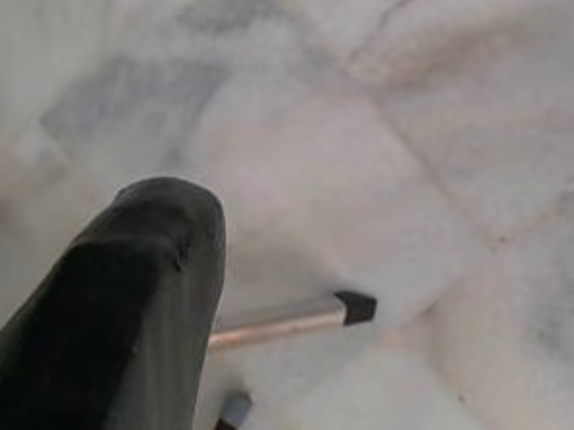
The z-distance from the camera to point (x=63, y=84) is 747 mm.
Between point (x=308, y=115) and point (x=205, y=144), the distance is 101 mm.
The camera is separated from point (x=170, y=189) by 94 mm.
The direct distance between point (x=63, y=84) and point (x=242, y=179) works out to 192 mm.
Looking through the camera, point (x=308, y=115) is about 676 mm away.
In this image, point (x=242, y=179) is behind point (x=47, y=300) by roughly 642 mm.
